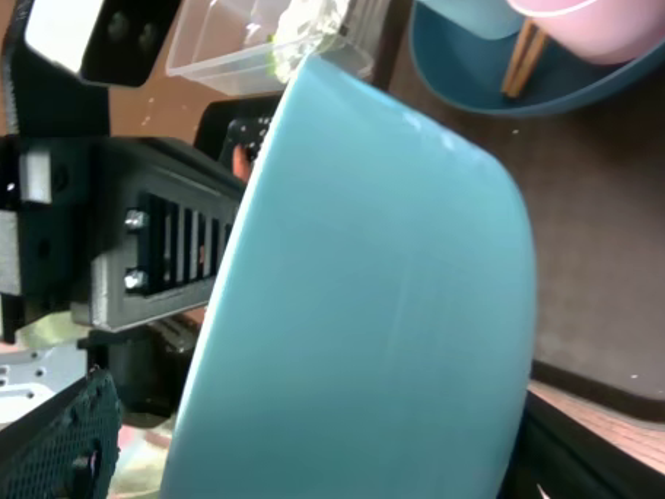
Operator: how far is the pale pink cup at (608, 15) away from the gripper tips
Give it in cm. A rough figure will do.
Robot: 27 cm
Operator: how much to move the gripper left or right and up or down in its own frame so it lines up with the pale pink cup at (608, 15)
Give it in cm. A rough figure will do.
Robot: right: 17 cm and up: 7 cm
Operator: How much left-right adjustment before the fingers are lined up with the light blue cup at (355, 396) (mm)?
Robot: right: 10 mm
